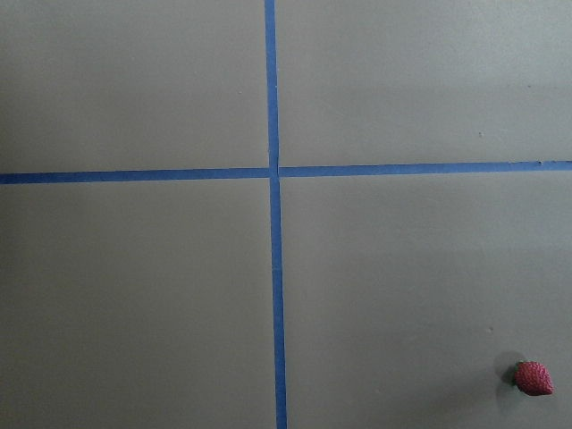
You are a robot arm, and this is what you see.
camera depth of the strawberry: 375 millimetres
